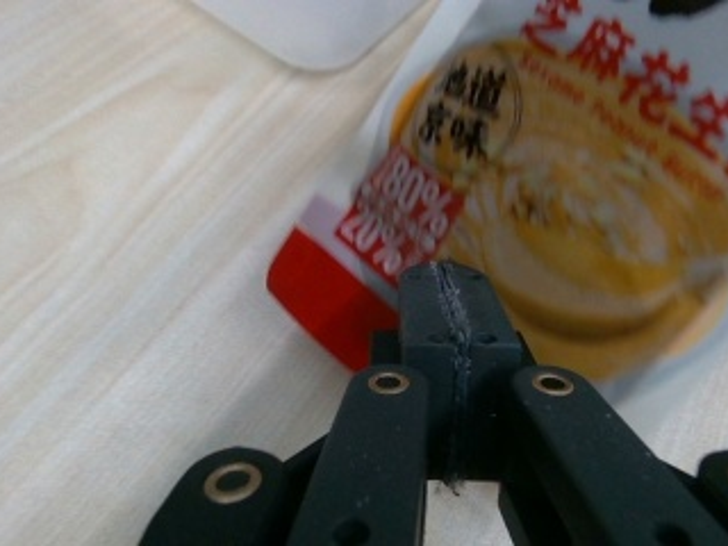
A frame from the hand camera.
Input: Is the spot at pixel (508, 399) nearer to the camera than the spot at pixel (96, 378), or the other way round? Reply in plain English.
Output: Should be the spot at pixel (508, 399).
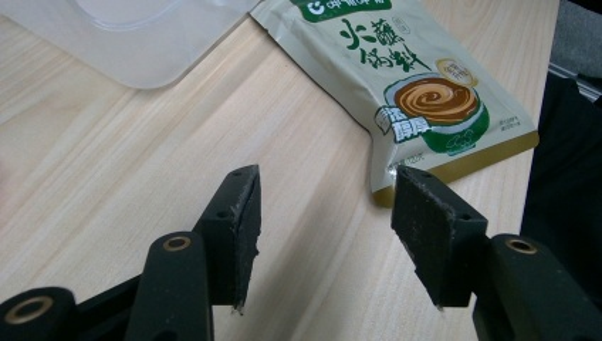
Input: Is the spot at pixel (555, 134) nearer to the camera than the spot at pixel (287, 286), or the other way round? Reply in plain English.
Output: Should be the spot at pixel (287, 286).
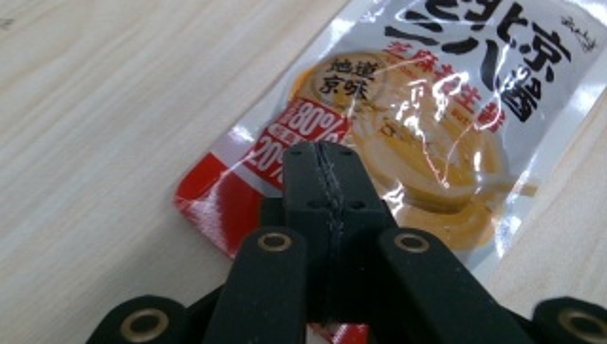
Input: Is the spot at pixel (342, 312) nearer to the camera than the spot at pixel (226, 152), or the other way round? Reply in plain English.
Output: Should be the spot at pixel (342, 312).
